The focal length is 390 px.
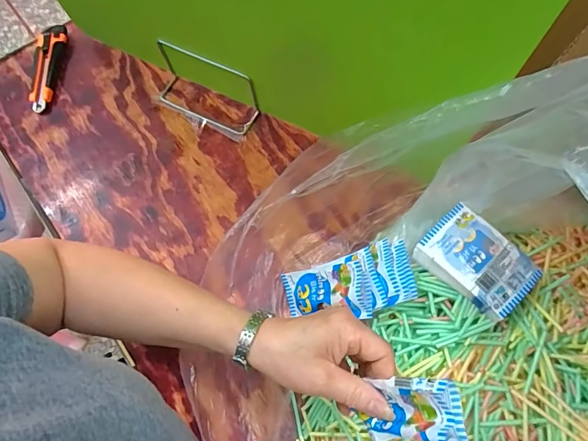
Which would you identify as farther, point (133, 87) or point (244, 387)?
point (133, 87)

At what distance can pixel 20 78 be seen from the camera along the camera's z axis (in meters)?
0.619

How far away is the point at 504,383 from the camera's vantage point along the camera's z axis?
0.363m

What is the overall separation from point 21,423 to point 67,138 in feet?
1.580

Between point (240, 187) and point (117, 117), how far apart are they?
225 millimetres

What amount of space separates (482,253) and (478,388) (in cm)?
12.6

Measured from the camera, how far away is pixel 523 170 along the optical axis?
0.323 meters

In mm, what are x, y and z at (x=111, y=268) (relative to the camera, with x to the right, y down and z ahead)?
(-163, 43, 345)

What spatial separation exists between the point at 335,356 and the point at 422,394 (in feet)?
0.216

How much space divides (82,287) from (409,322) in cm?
31.8

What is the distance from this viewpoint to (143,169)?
54.4cm

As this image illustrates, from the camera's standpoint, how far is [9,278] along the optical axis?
0.282m

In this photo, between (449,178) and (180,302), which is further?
(449,178)

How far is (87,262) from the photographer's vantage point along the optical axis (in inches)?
13.57

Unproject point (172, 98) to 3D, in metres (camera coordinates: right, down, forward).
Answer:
(-0.185, -0.186, 0.592)

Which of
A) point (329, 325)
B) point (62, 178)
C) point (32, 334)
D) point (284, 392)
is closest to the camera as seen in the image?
point (32, 334)

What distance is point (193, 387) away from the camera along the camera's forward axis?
39.2 centimetres

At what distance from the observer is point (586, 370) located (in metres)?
0.354

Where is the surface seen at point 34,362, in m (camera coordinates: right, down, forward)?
(-0.153, 0.083, 0.228)

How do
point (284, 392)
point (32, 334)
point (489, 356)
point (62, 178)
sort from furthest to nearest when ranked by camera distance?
point (62, 178) > point (284, 392) > point (489, 356) > point (32, 334)

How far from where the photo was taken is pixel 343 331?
0.291 metres

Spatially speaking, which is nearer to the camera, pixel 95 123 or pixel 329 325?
pixel 329 325

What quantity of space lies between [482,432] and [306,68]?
0.531 meters
